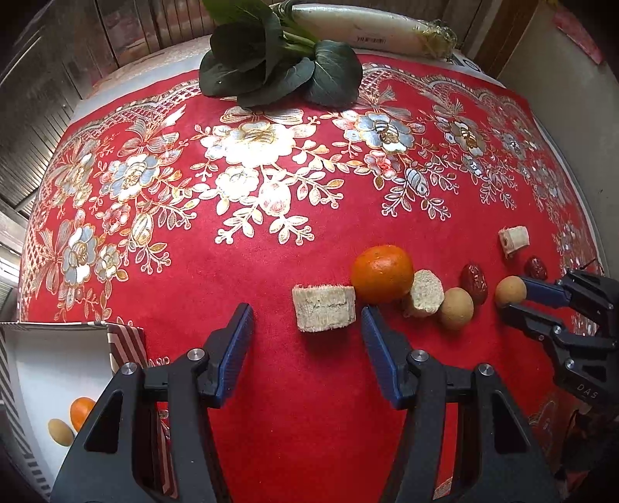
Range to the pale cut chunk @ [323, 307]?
10.4 cm.
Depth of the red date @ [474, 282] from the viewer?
12.6 cm.
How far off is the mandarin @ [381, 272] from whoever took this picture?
11.1 cm.
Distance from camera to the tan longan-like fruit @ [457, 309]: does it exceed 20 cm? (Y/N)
N.
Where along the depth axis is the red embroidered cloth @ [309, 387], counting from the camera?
11.5 cm.
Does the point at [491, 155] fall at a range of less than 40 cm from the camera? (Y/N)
Y.
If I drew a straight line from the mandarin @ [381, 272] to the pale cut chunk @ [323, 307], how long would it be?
3.3 cm.
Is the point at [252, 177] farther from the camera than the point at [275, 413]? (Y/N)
Y.
